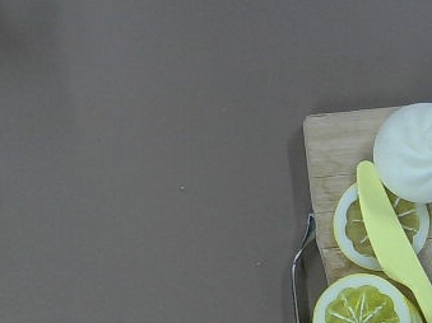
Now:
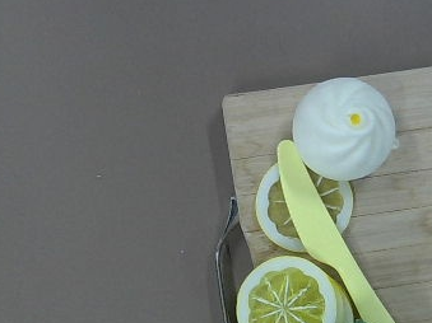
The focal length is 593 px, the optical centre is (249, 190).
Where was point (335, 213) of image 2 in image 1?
[412, 233]
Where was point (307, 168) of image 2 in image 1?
[386, 189]
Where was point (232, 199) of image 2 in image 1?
[310, 215]
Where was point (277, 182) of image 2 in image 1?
[355, 201]
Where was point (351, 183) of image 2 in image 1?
[428, 206]
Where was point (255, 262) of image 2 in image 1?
[330, 278]
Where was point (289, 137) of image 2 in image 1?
[369, 159]
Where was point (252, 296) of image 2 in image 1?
[329, 311]
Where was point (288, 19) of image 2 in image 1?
[370, 44]
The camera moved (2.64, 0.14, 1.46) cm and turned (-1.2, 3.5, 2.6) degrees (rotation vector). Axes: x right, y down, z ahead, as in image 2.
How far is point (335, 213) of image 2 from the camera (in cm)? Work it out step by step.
Match in image 1: (412, 233)
Lens distortion: small
Without the rotation = (412, 233) rotated by (1.2, -3.5, -2.6) degrees = (375, 213)
Shift in x = 375 − 335 = 40 px
Pixels from centre = 375 − 249 = 126 px
Depth = (focal length × move right − pixels from centre × move ahead) ÷ shift = (593 × 2.64 − 126 × 1.46) ÷ 40 = (1565.52 − 183.96) ÷ 40 = 1381.56 ÷ 40 = 34.5 cm
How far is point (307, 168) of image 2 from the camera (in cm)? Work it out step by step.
Match in image 1: (386, 189)
Lens distortion: small
Without the rotation = (386, 189) rotated by (1.2, -3.5, -2.6) degrees = (348, 171)
Shift in x = 348 − 307 = 41 px
Pixels from centre = 348 − 249 = 99 px
Depth = (focal length × move right − pixels from centre × move ahead) ÷ shift = (593 × 2.64 − 99 × 1.46) ÷ 41 = (1565.52 − 144.54) ÷ 41 = 1420.98 ÷ 41 = 34.7 cm
